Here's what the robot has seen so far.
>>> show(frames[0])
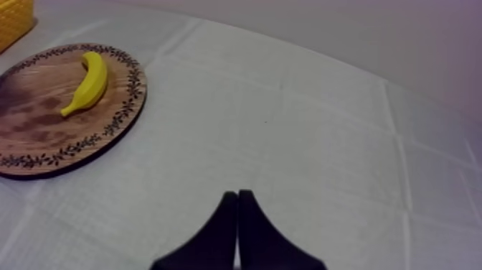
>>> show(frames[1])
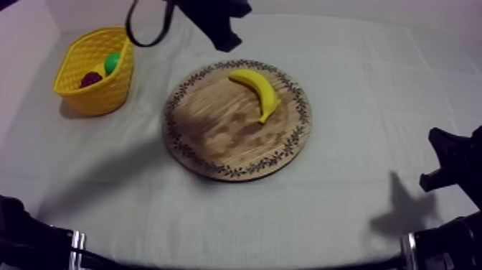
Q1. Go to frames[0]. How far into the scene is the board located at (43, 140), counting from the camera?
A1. 28.2 centimeters

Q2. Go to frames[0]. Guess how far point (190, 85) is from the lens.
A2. 42.7 centimeters

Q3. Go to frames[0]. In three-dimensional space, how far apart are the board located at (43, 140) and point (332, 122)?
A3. 42.4 centimeters

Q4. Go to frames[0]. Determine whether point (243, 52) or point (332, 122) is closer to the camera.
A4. point (332, 122)

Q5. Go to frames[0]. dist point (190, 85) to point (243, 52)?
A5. 15.8 centimeters

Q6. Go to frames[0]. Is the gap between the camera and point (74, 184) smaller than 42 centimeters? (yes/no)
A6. yes

